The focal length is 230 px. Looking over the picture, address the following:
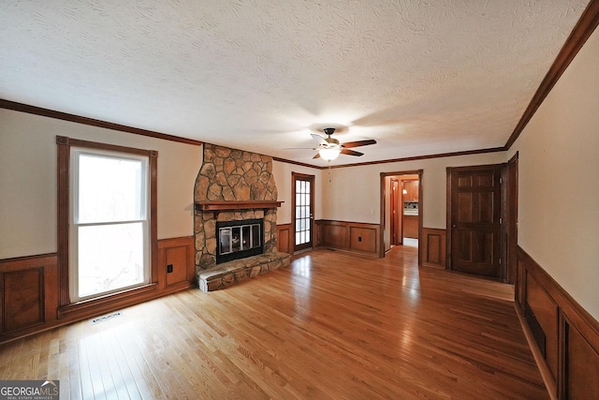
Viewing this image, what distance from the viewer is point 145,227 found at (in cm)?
342

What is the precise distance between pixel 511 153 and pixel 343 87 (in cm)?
356

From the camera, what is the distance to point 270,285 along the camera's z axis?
398 cm

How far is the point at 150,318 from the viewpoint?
2.89 m

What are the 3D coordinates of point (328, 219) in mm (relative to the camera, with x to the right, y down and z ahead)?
(875, 584, 6891)

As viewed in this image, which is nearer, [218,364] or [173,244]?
[218,364]

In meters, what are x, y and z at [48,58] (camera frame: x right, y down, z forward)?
(-1.77, -1.00, 1.63)

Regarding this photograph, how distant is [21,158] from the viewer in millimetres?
2471

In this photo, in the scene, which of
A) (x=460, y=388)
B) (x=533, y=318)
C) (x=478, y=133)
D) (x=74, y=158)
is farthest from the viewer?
(x=478, y=133)

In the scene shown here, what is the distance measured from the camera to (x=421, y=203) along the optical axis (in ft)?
17.0

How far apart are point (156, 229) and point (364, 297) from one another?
3.29 meters

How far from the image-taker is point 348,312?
3043 millimetres

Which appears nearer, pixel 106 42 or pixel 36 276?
pixel 106 42

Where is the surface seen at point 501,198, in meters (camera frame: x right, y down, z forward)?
(3.74, -0.03, 4.30)

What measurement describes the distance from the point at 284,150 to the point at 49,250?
3.65m

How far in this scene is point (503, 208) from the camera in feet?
14.0

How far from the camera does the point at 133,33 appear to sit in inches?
54.1

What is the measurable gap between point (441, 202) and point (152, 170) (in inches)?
215

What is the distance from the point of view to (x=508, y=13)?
121cm

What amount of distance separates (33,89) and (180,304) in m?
2.84

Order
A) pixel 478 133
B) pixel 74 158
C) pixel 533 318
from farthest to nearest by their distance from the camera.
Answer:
pixel 478 133 → pixel 74 158 → pixel 533 318

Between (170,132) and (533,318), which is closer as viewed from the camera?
(533,318)

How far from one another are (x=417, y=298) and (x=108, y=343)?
390cm
